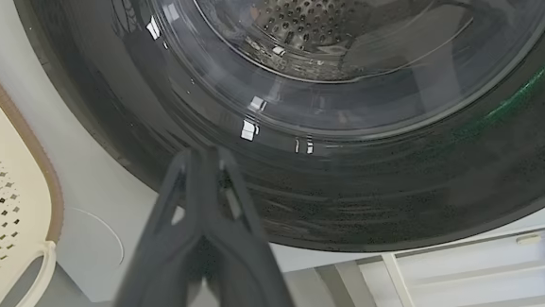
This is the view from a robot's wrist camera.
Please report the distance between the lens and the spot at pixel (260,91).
404mm
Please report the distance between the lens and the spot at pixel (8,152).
430mm
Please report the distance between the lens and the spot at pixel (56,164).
470mm
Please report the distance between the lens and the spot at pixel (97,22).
331mm
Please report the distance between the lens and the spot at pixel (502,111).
353mm
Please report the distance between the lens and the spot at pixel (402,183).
390mm
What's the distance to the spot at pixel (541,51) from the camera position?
327mm
